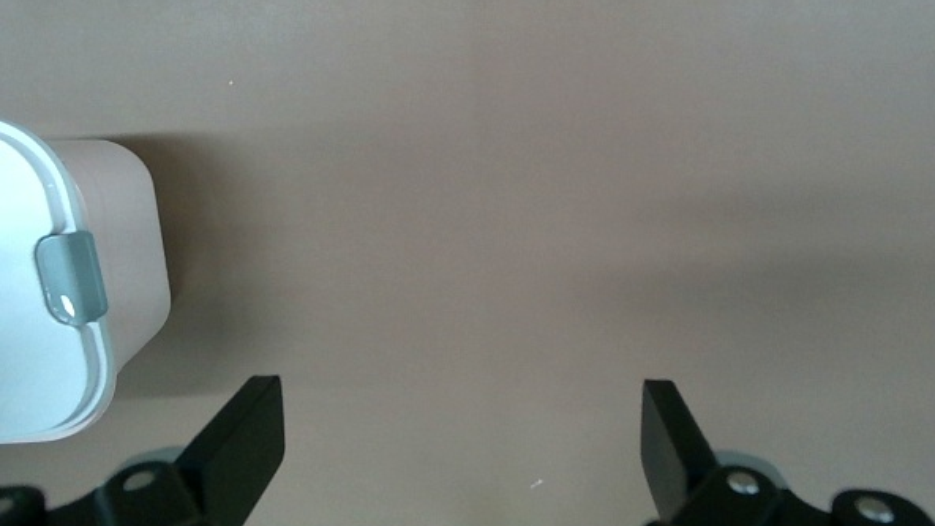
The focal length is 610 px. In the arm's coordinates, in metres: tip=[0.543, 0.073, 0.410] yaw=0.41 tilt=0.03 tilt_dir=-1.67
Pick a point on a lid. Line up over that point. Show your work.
Lid: pixel (57, 376)
Where the gripper would land: (500, 175)
Gap right in the image ≈ -0.309 m
Gap up in the image ≈ -0.116 m
Image right, in the arm's axes = (cos(yaw), sin(yaw)) = (cos(0.41), sin(0.41)) = (0.917, 0.399)
Image up, in the arm's axes = (-sin(yaw), cos(yaw)) = (-0.399, 0.917)
Move = gap right * image right + gap up * image up = -0.309 * (0.917, 0.399) + (-0.116) * (-0.399, 0.917) = (-0.237, -0.230) m
Target = tip + move = (0.543, 0.073) + (-0.237, -0.230) = (0.306, -0.157) m
Length of the move = sqrt((-0.237)^2 + (-0.230)^2) = 0.330 m
Lined up before moving (within 0.02 m)? 0.330 >= 0.02, so no
